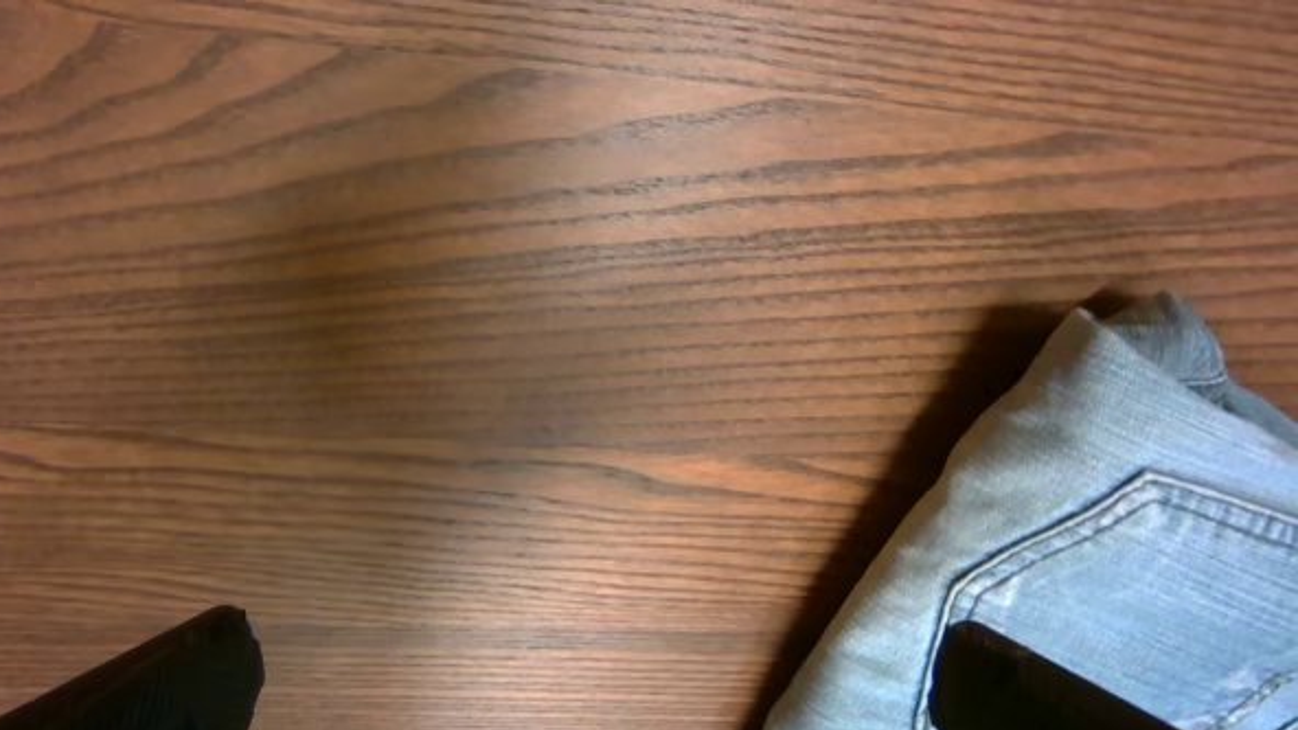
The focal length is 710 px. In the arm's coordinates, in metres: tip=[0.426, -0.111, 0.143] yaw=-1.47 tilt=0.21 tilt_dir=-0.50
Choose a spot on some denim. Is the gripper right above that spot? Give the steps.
Denim: at (1095, 535)
Where the gripper would land: (541, 373)
Error right in the picture ≈ 0.178 m
Error up in the picture ≈ -0.047 m
Picture right, in the arm's axes = (cos(yaw), sin(yaw)) = (cos(-1.47), sin(-1.47)) = (0.101, -0.995)
Picture up, in the arm's axes = (-sin(yaw), cos(yaw)) = (0.995, 0.101)
Move = error right · picture right + error up · picture up = 0.178 · (0.101, -0.995) + (-0.047) · (0.995, 0.101) = (-0.029, -0.182) m
Goal = tip + move = (0.426, -0.111) + (-0.029, -0.182) = (0.397, -0.293) m
Length of the move = √((-0.029)² + (-0.182)²) = 0.184 m
Lined up (within 0.02 m)? 0.184 ≥ 0.02, so no
